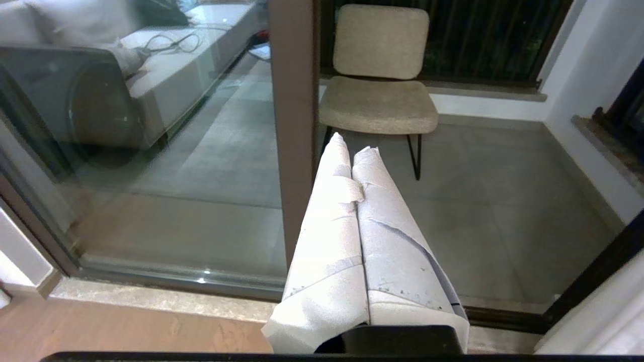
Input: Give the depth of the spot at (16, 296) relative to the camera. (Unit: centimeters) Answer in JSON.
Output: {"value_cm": 121.4}
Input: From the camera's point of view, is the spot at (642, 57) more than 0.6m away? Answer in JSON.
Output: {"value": true}
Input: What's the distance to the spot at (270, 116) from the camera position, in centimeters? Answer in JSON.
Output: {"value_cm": 70.3}
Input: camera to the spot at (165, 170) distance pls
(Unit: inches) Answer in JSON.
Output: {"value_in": 34.2}
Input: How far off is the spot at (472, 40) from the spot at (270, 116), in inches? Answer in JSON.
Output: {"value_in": 71.7}
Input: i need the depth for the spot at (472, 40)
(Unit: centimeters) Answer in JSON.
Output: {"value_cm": 199.0}
